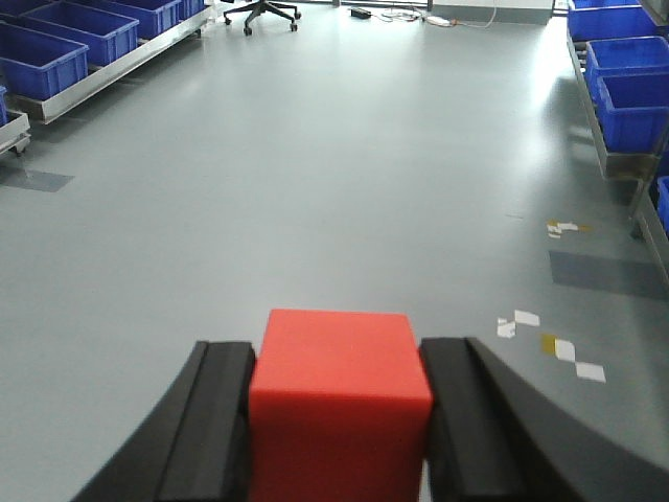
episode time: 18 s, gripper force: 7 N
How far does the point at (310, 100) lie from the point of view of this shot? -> 854 cm
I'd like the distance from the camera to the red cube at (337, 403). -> 9 cm
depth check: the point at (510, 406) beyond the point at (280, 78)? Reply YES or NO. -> NO
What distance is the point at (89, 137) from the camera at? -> 752 cm
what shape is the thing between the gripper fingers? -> It's a boxy block with flat faces and slightly rounded edges.
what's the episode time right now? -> The episode time is 18 s.
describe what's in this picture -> A black gripper holds a red block over a smooth grey surface, with blue bins along both sides and the base of a wheeled chair in the background.
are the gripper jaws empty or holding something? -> The jaws are holding something.
